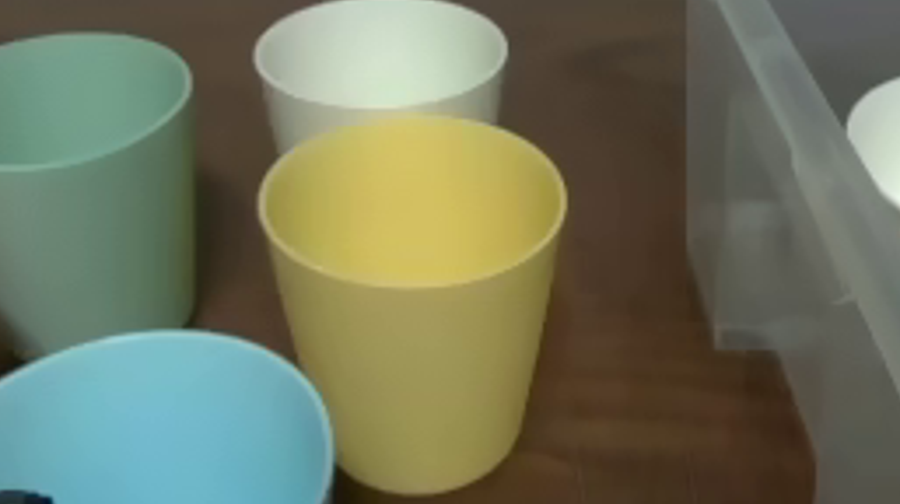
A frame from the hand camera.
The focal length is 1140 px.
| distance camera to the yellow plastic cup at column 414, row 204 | 0.33 m |
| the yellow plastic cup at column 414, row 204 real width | 0.06 m |
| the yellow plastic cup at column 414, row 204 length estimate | 0.10 m |
